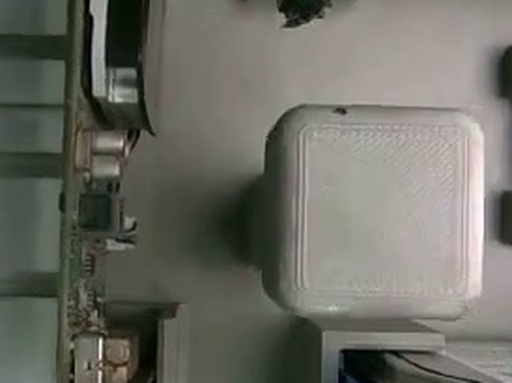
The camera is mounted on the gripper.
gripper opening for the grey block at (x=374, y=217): 0.030 m
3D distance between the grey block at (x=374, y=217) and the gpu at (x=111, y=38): 0.088 m
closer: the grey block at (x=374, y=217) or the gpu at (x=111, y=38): the grey block
